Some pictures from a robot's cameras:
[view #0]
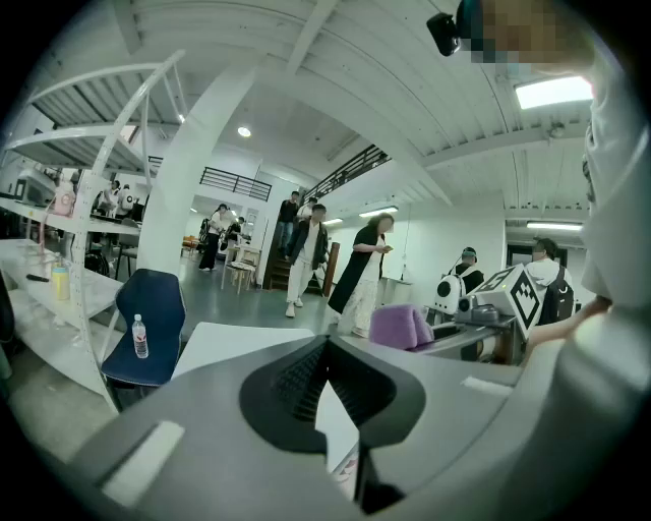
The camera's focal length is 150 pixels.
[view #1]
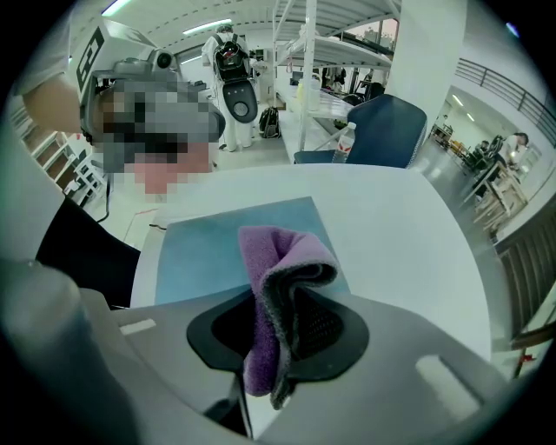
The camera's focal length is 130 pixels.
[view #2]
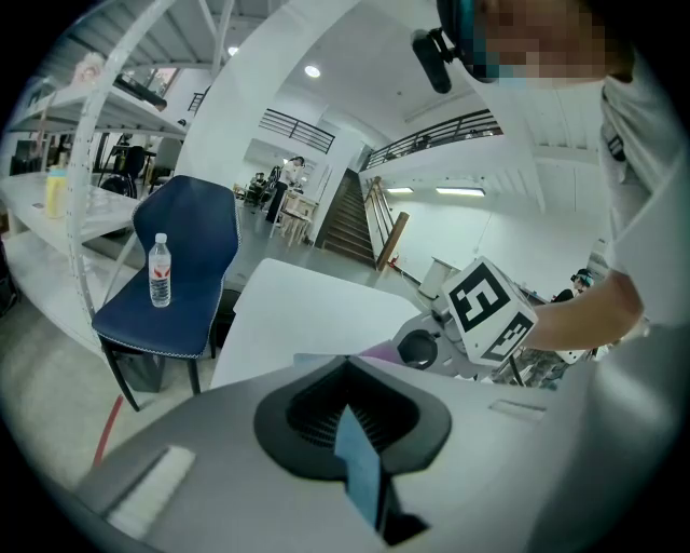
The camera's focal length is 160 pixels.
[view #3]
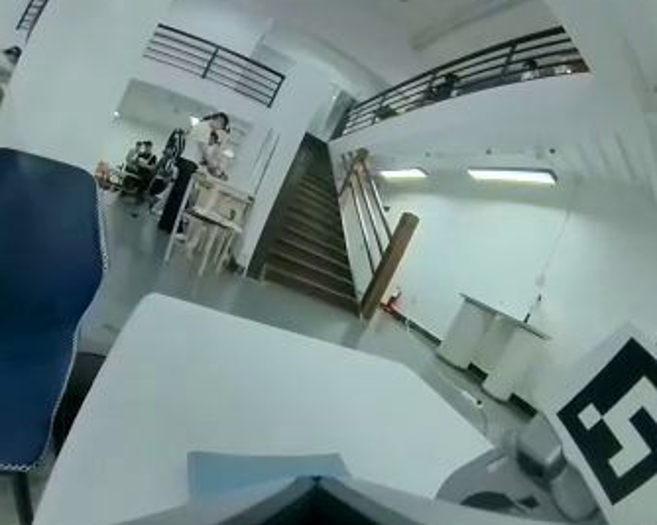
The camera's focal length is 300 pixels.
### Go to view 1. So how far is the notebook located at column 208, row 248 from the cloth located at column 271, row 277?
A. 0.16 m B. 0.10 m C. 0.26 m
B

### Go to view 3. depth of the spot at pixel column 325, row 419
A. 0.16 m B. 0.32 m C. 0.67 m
B

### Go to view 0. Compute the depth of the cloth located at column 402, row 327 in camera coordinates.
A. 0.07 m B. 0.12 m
B

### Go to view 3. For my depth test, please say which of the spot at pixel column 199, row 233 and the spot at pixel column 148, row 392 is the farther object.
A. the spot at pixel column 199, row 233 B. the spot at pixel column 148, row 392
A

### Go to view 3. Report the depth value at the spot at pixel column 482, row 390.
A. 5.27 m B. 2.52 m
B

